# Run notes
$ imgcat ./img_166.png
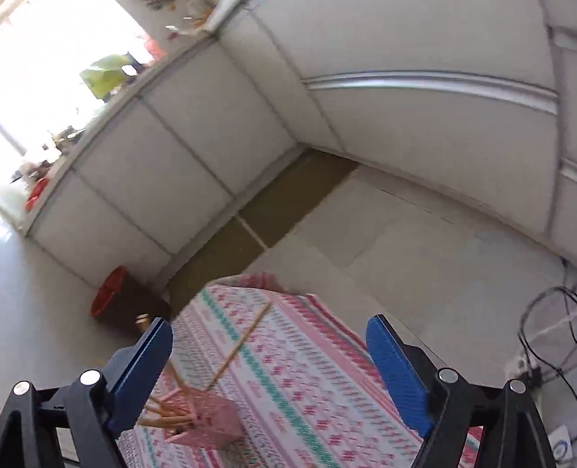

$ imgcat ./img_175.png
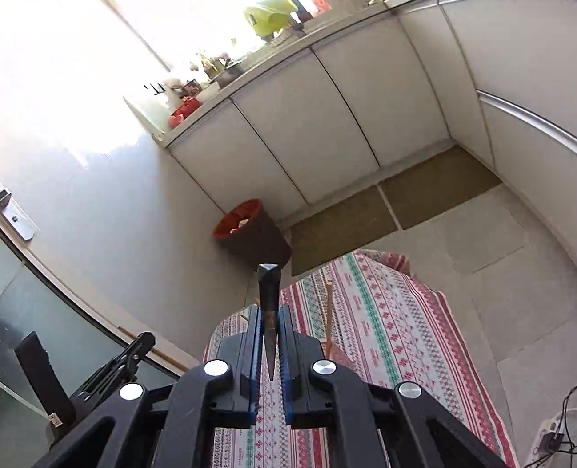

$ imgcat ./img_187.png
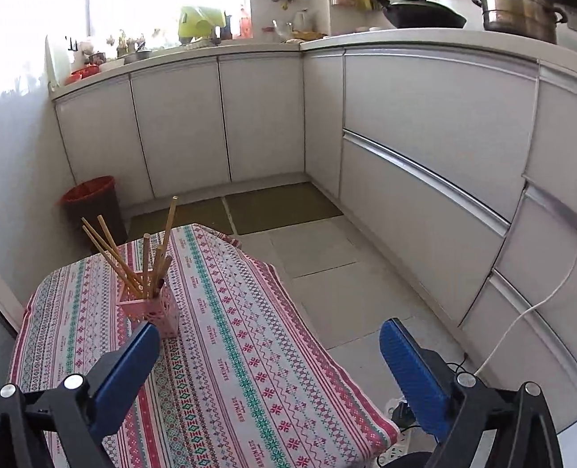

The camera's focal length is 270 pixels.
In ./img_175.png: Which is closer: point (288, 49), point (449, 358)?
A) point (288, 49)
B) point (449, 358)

B

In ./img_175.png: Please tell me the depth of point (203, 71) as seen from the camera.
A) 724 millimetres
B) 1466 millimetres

B

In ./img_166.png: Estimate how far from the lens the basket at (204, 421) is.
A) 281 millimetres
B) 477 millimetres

A

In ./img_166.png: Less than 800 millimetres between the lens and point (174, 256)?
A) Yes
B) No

B

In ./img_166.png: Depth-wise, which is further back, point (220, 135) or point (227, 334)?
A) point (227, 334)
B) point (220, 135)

B

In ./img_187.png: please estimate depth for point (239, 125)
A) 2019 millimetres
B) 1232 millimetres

B

